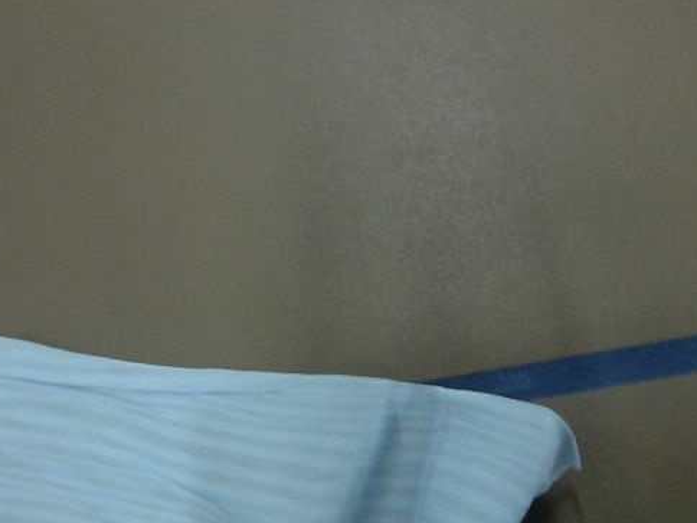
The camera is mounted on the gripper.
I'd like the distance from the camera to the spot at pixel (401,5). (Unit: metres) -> It's 0.24 metres away.
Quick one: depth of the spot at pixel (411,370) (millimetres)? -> 189 millimetres or so.
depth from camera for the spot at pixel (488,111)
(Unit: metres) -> Approximately 0.22 metres.
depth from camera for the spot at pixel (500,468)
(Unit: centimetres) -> Somewhere near 17 centimetres.
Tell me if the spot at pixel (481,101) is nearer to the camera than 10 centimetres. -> No.
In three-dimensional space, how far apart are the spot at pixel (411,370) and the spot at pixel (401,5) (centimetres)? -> Roughly 13 centimetres.
